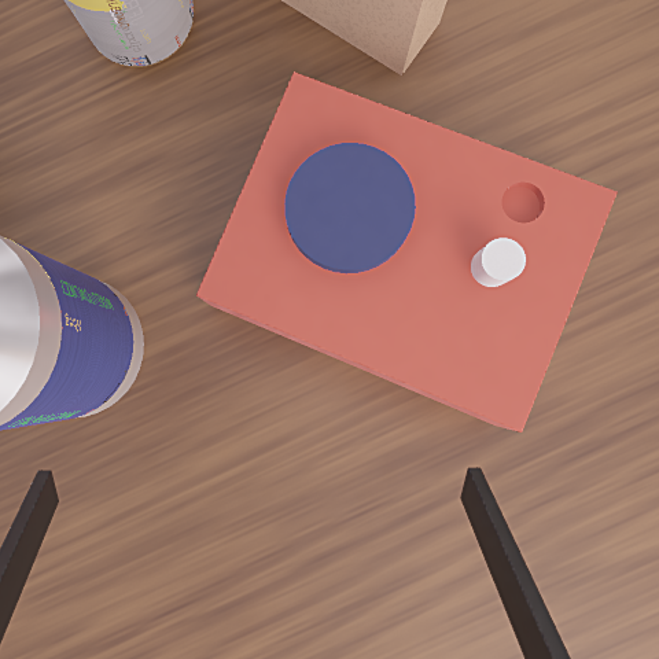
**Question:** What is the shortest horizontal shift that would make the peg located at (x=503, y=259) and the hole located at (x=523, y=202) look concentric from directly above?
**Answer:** 2.9 cm

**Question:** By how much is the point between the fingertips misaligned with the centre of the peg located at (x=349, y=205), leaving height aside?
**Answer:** 9.4 cm

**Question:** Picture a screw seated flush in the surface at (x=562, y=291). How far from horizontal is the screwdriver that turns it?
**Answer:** 90°

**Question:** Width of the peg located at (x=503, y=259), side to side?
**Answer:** 1.6 cm

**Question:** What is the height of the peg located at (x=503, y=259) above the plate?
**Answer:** 1.5 cm

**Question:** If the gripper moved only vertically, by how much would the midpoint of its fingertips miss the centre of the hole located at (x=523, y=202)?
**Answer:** 13.2 cm

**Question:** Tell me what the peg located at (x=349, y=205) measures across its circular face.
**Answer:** 5.1 cm

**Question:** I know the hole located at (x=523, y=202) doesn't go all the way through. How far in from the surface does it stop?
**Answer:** 0.5 cm

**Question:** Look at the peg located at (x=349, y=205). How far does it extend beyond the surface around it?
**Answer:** 0.8 cm

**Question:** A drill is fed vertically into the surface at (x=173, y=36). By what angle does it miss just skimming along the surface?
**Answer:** 0°

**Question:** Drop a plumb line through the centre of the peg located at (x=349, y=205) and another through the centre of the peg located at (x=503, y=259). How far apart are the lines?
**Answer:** 6.0 cm

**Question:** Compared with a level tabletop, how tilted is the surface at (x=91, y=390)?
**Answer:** 90°

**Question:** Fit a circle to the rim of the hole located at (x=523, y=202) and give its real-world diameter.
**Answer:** 1.7 cm

